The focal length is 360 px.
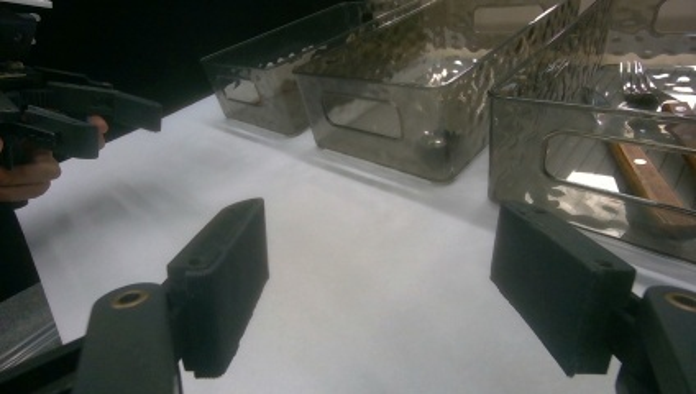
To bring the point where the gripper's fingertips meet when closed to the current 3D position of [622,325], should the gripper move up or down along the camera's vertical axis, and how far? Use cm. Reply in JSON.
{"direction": "down", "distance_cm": 1.7}

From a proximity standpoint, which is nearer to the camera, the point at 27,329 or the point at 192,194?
the point at 192,194

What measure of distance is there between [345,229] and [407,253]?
5.0 cm

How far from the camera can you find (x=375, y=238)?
0.24 m

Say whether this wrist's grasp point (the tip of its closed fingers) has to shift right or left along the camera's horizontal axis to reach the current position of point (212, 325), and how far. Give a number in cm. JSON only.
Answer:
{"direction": "left", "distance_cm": 3.4}

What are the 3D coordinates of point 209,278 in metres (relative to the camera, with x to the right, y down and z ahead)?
(-0.025, 0.015, 0.064)

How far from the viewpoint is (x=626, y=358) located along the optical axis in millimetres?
61

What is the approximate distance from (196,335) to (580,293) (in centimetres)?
7.3

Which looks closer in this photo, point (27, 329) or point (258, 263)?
point (258, 263)

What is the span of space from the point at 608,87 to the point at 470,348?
303mm

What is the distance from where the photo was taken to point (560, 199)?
7.94 inches

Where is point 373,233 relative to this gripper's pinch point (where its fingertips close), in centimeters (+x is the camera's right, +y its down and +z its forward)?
(0.9, 1.8, 12.8)

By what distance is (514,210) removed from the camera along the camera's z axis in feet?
0.29

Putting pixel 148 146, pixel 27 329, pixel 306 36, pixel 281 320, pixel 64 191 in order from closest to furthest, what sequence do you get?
pixel 281 320
pixel 64 191
pixel 148 146
pixel 306 36
pixel 27 329

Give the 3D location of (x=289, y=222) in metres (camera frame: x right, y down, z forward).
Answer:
(-0.043, 0.019, 0.268)

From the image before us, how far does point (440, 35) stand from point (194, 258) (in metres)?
0.47

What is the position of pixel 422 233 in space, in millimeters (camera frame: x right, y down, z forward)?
(49, 24, 231)

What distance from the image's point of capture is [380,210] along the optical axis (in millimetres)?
258

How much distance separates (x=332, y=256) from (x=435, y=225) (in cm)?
7.1

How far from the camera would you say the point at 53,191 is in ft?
1.30

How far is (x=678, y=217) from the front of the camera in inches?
6.50

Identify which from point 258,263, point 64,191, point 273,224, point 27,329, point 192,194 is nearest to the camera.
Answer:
point 258,263

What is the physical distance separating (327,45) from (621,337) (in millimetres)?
371

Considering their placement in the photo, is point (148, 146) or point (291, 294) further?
point (148, 146)

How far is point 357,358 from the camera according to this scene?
17.2cm

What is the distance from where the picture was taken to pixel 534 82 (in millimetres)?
240

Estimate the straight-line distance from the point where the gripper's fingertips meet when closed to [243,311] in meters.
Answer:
0.05
